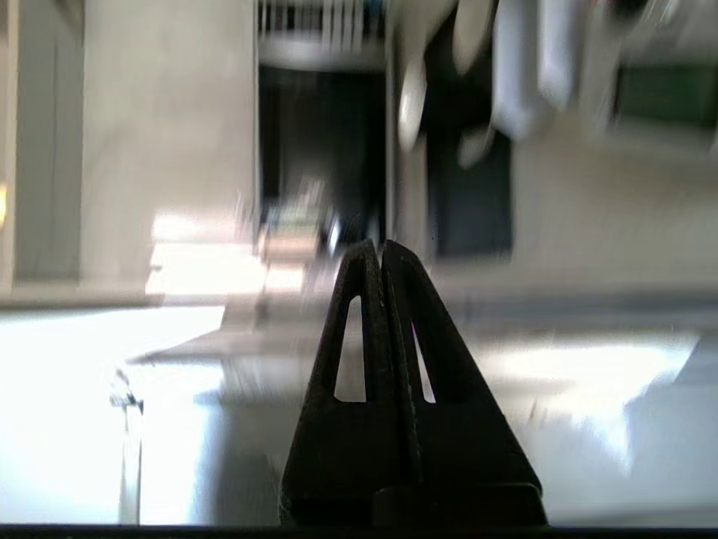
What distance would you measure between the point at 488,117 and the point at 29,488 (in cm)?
75.9

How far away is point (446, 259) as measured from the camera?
743 mm

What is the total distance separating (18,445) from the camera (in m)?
0.62

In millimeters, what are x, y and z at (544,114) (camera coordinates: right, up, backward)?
(186, 156, -493)

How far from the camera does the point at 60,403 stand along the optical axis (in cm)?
63.3

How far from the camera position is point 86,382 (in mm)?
640

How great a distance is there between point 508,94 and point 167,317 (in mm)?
515

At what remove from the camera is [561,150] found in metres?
0.49

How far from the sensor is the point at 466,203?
2.227 ft

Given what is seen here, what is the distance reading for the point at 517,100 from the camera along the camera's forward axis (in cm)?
48.4

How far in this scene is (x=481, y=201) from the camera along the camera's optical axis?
637 mm

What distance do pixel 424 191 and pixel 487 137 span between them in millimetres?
227

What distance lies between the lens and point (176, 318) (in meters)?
0.67

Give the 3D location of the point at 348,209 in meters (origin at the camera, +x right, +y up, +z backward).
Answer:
(-0.023, 0.117, -0.946)

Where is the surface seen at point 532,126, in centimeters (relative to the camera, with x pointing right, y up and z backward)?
(17.4, 14.5, -49.4)
